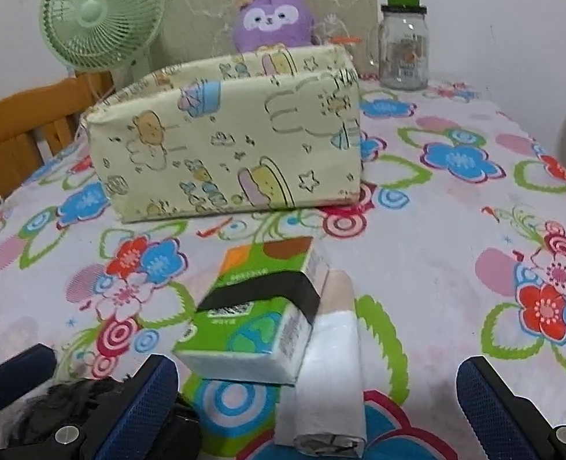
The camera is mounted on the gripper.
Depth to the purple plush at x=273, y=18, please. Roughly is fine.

20 inches.

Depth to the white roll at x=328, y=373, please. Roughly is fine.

5 inches.

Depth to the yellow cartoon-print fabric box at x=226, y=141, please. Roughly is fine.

9 inches.

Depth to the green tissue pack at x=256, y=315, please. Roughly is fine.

6 inches.

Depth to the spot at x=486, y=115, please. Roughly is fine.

16 inches.

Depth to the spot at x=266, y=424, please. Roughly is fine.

5 inches.

